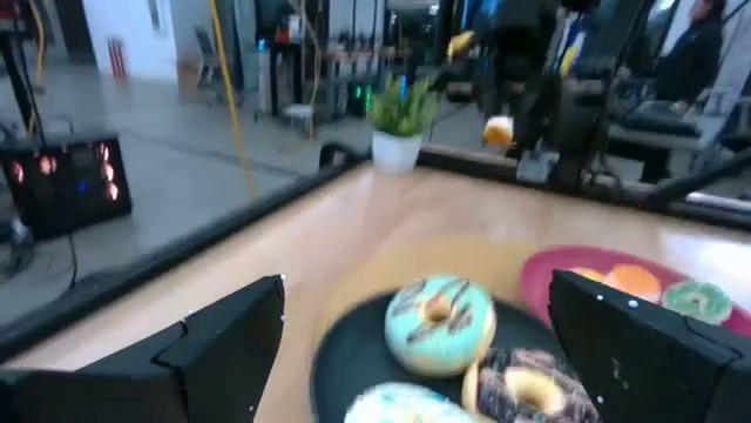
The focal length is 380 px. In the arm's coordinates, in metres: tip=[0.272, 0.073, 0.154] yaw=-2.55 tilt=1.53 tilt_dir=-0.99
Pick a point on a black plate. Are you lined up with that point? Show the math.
Black plate: pixel (340, 364)
Going straight down, the gripper lands: below the picture
Gap right in the picture ~ -0.023 m
Gap up in the picture ~ 0.112 m
Picture right, in the arm's axes = (cos(yaw), sin(yaw)) = (cos(-2.55), sin(-2.55)) = (-0.830, -0.558)
Picture up, in the arm's axes = (-sin(yaw), cos(yaw)) = (0.558, -0.830)
Move = gap right * picture right + gap up * picture up = -0.023 * (-0.830, -0.558) + 0.112 * (0.558, -0.830) = (0.082, -0.080) m
Goal = tip + move = (0.272, 0.073) + (0.082, -0.080) = (0.354, -0.007) m
Distance to move = sqrt(0.082**2 + (-0.080)**2) = 0.115 m
Lined up (within 0.02 m)? 0.115 >= 0.02, so no
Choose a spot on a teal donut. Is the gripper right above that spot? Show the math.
Teal donut: pixel (440, 323)
Going straight down, the gripper lands: below the picture
Gap right in the picture ~ 0.045 m
Gap up in the picture ~ 0.130 m
Picture right, in the arm's axes = (cos(yaw), sin(yaw)) = (cos(-2.55), sin(-2.55)) = (-0.830, -0.558)
Picture up, in the arm's axes = (-sin(yaw), cos(yaw)) = (0.558, -0.830)
Move = gap right * picture right + gap up * picture up = 0.045 * (-0.830, -0.558) + 0.130 * (0.558, -0.830) = (0.035, -0.133) m
Goal = tip + move = (0.272, 0.073) + (0.035, -0.133) = (0.307, -0.060) m
Distance to move = sqrt(0.035**2 + (-0.133)**2) = 0.138 m
Lined up (within 0.02 m)? 0.138 >= 0.02, so no
